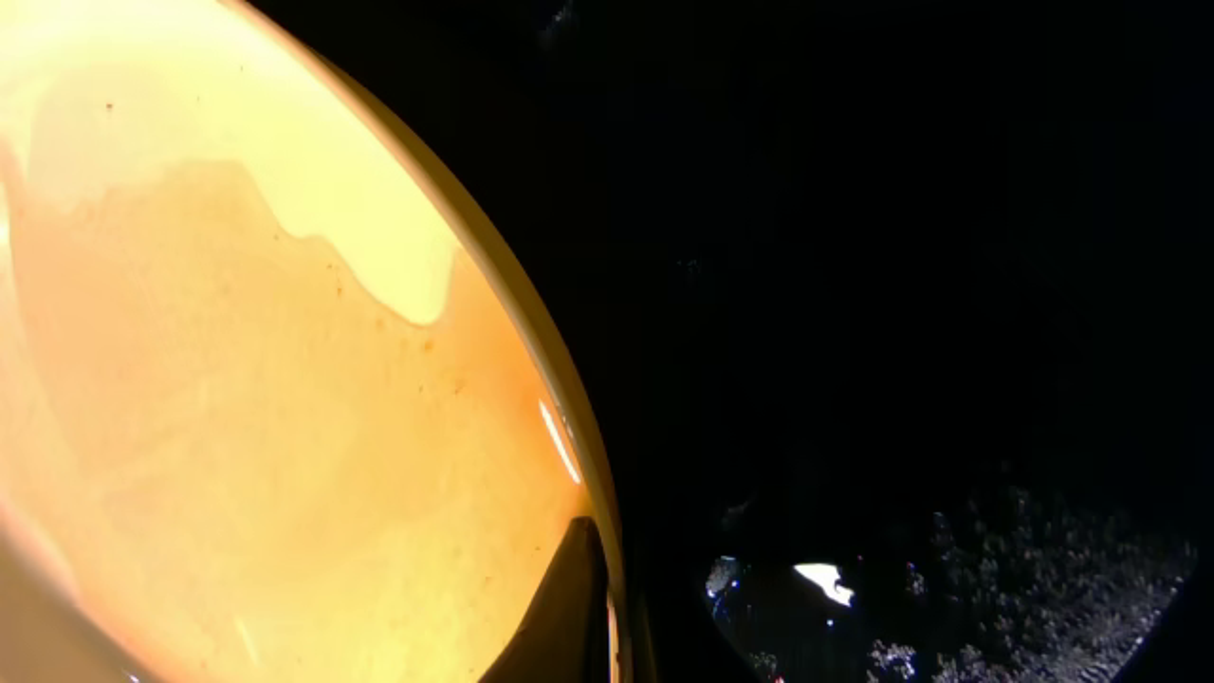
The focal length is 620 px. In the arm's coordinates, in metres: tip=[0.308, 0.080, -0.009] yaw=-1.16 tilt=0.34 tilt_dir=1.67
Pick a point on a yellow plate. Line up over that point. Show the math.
Yellow plate: at (249, 342)
Where the gripper would land: (607, 551)
Error right in the picture ≈ -0.067 m
Error up in the picture ≈ 0.027 m
Picture right, in the arm's axes = (cos(yaw), sin(yaw)) = (cos(-1.16), sin(-1.16)) = (0.399, -0.917)
Picture up, in the arm's axes = (-sin(yaw), cos(yaw)) = (0.917, 0.399)
Move = error right · picture right + error up · picture up = -0.067 · (0.399, -0.917) + 0.027 · (0.917, 0.399) = (-0.002, 0.072) m
Target = tip + move = (0.308, 0.080) + (-0.002, 0.072) = (0.306, 0.152) m
Distance to move = √((-0.002)² + 0.072²) = 0.072 m
Lined up to begin with (within 0.02 m)? 0.072 ≥ 0.02, so no
